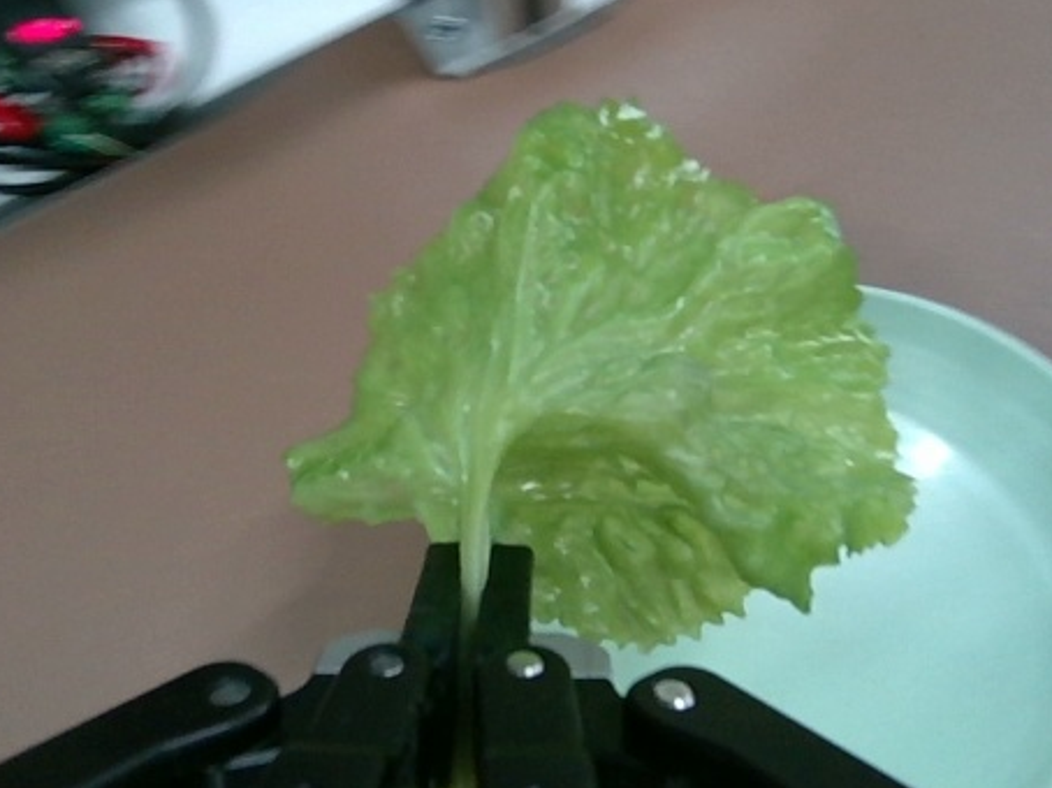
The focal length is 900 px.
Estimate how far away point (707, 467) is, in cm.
16.7
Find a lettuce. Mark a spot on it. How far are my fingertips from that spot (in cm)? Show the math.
Where the fingertips would meet: at (476, 632), depth ≈ 16.4 cm
Lettuce: at (622, 376), depth ≈ 17.2 cm
Forward = object depth - fingertip depth = 17.2 - 16.4 = 0.8 cm
Right of the fingertips ≈ 2.7 cm
Down from the fingertips ≈ -4.6 cm
Straight-line distance = sqrt(forward^2 + right^2 + down^2) = sqrt(0.8^2 + 2.7^2 + (-4.6)^2) = 5.4 cm
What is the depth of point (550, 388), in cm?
17.0
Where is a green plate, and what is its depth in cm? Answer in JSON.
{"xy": [1032, 659], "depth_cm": 24.4}
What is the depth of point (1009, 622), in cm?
24.8
